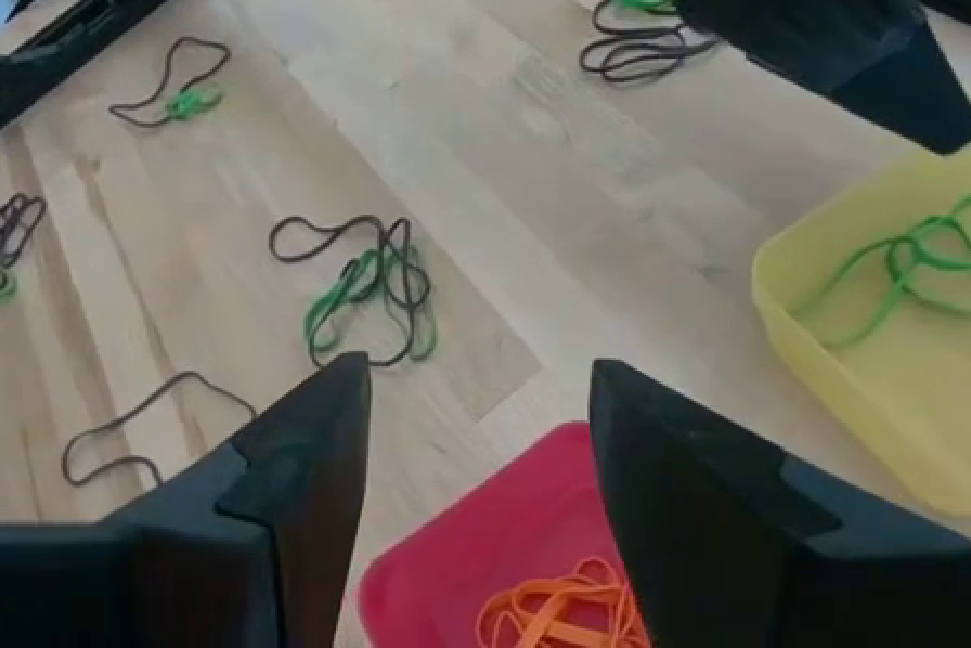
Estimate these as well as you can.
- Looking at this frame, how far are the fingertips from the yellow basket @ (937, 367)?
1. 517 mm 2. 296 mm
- 2.
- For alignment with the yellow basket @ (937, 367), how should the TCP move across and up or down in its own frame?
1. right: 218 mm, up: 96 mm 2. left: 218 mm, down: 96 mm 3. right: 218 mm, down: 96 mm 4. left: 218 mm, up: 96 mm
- 3.
